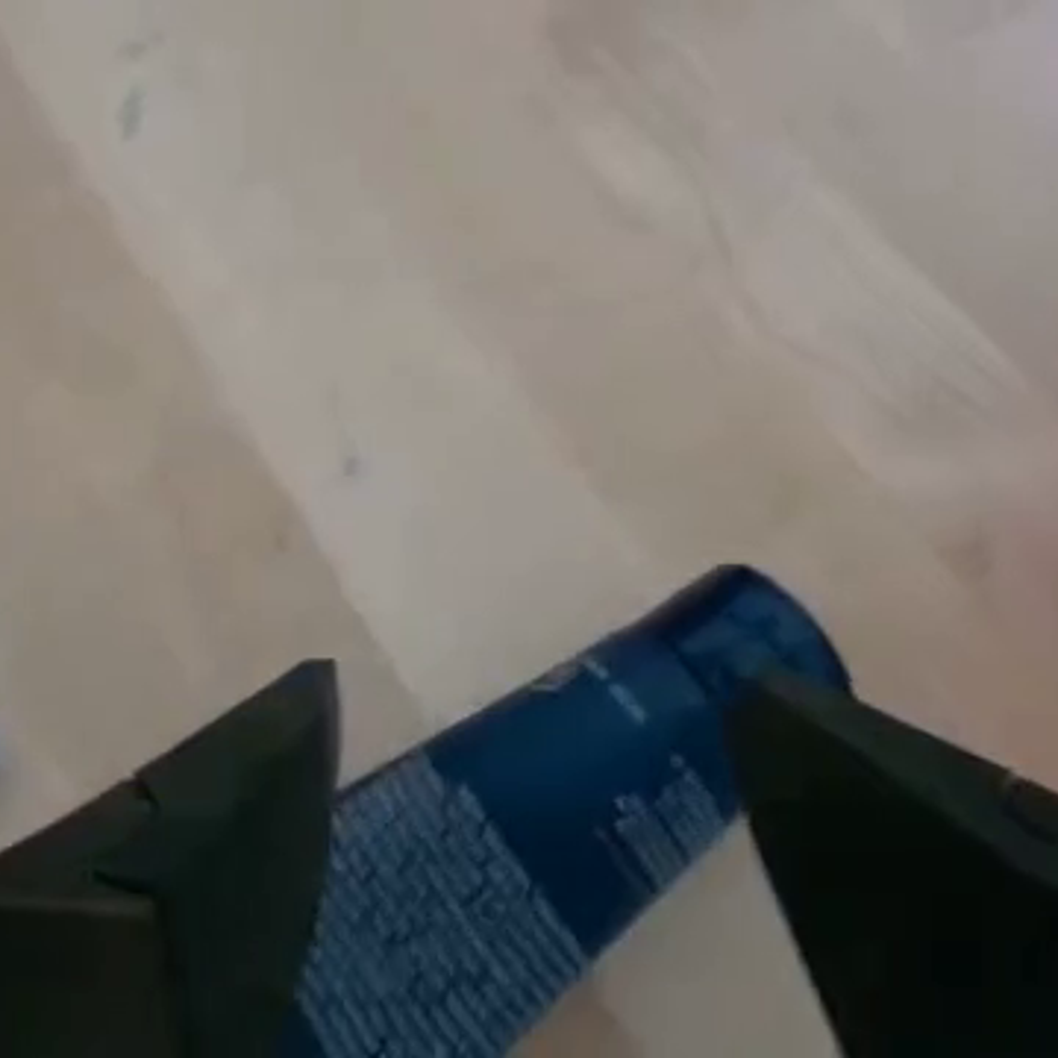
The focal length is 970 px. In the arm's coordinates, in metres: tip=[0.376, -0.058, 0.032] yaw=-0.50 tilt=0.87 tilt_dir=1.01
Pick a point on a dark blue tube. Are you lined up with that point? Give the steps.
Dark blue tube: pixel (568, 809)
Going straight down, the gripper lands at: (518, 737)
Gap right in the image: about 0.006 m
Gap up in the image: about -0.009 m
Image right, in the arm's axes = (cos(yaw), sin(yaw)) = (cos(-0.50), sin(-0.50)) = (0.878, -0.479)
Image up, in the arm's axes = (-sin(yaw), cos(yaw)) = (0.479, 0.878)
Move = gap right * image right + gap up * image up = 0.006 * (0.878, -0.479) + (-0.009) * (0.479, 0.878) = (0.001, -0.011) m
New position = tip + move = (0.376, -0.058) + (0.001, -0.011) = (0.377, -0.069) m
Length of the move = sqrt(0.001^2 + (-0.011)^2) = 0.011 m
Lined up (within 0.02 m)? 0.011 < 0.02, so yes
